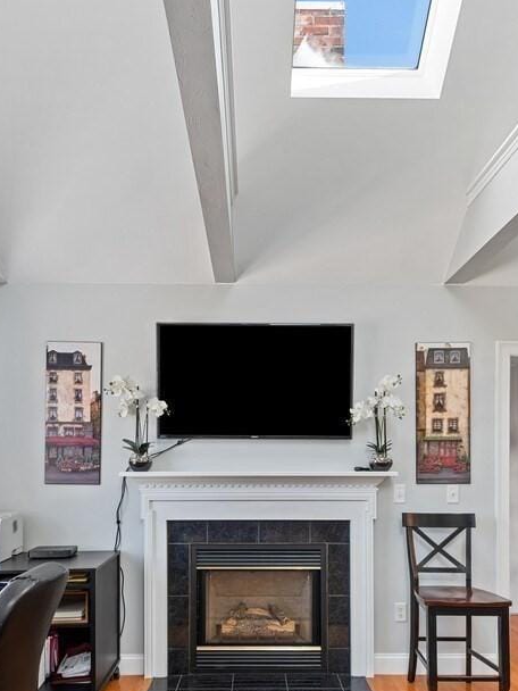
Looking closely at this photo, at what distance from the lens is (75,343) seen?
4853 mm

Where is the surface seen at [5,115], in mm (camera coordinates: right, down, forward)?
(-1183, -1072, 3701)

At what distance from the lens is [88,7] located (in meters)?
3.18

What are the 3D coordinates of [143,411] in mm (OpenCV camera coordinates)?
(-693, 399, 4818)

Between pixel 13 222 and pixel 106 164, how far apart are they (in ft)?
2.46

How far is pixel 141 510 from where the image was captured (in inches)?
186

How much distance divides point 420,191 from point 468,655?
103 inches

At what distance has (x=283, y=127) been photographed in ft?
12.4

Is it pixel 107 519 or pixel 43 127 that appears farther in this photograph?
pixel 107 519

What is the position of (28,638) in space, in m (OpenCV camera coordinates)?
(-0.77, 0.97, 2.68)

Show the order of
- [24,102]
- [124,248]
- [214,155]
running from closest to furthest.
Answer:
[214,155] < [24,102] < [124,248]

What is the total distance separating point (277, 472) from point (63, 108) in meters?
2.36

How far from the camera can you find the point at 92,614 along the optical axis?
13.7 feet

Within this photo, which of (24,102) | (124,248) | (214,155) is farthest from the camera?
(124,248)

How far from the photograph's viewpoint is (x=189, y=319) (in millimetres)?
4898

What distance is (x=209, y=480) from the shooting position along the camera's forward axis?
15.4 ft

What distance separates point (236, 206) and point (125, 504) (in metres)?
1.90

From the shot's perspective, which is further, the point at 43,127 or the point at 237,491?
the point at 237,491

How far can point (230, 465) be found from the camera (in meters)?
4.84

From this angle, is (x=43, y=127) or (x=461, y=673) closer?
(x=43, y=127)

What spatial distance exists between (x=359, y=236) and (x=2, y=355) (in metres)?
2.25

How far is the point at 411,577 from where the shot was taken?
4.64m

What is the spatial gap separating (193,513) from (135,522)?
1.22 ft
